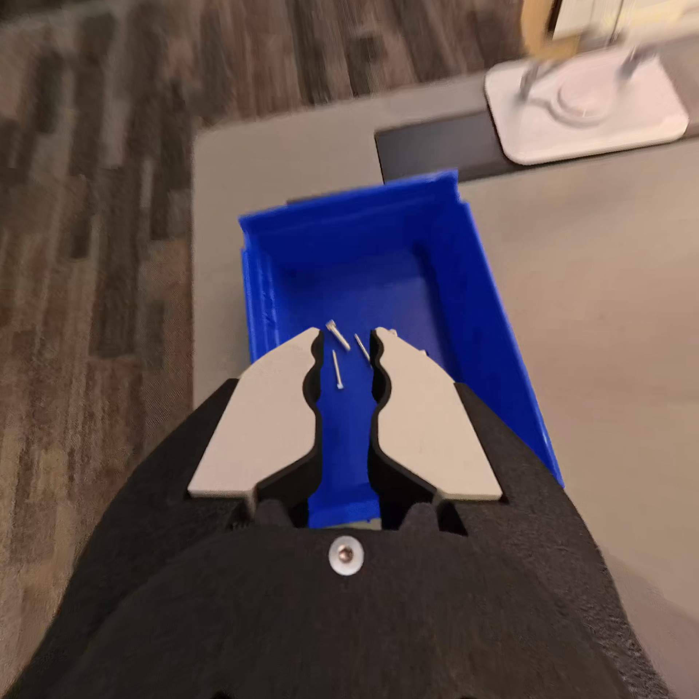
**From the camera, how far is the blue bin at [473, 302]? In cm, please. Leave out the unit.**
27.8

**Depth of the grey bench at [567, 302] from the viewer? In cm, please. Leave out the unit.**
33.5

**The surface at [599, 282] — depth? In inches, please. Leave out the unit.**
13.3

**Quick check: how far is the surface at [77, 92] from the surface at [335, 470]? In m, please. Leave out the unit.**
2.503

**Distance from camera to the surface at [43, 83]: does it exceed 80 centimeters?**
Yes.

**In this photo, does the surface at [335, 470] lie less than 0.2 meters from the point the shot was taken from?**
No.

